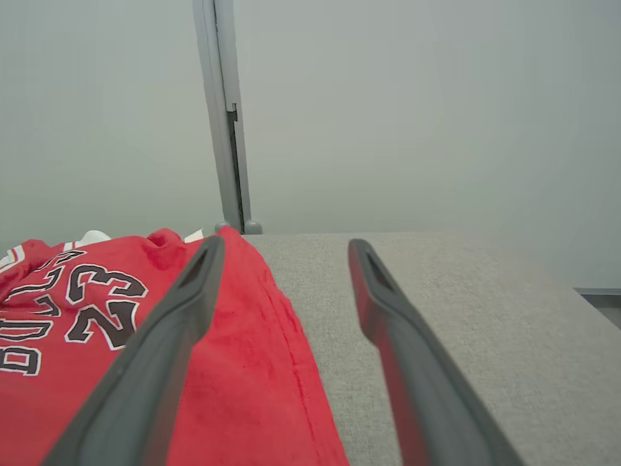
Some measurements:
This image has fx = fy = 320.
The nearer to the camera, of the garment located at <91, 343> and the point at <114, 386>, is the point at <114, 386>.
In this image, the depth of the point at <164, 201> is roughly 27.5 inches.
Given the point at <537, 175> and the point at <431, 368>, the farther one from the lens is the point at <537, 175>.
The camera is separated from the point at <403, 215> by 28.6 inches.
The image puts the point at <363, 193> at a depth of 27.6 inches.
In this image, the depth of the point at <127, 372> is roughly 2.3 inches.
